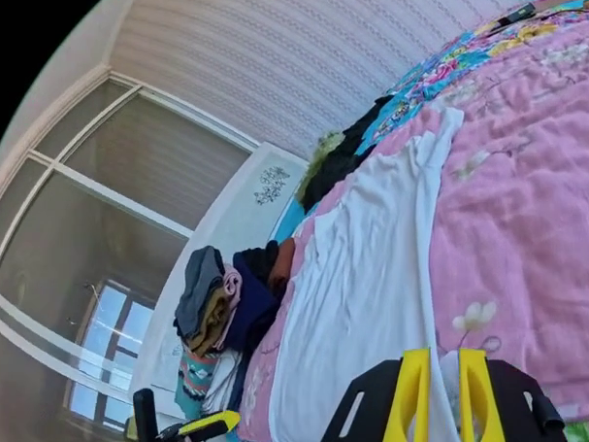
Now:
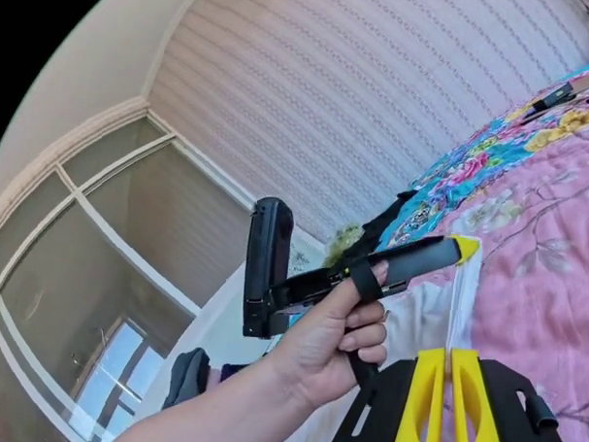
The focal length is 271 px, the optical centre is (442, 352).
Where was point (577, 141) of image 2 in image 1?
[524, 48]
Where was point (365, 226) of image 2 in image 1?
[345, 132]
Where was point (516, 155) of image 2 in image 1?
[480, 59]
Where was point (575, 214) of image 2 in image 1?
[510, 86]
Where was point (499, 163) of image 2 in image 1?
[466, 66]
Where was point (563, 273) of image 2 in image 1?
[499, 113]
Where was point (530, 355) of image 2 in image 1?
[480, 145]
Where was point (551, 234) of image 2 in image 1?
[495, 97]
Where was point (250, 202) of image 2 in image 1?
[224, 130]
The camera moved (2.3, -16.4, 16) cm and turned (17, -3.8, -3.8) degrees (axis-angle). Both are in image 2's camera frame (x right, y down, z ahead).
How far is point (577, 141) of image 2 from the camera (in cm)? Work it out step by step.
Same point in image 1: (524, 48)
Lens distortion: too large to triangulate
Depth by eye ~ 32.0 cm
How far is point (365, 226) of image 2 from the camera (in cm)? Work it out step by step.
Same point in image 1: (345, 132)
Lens distortion: too large to triangulate
Depth by eye ~ 109.7 cm
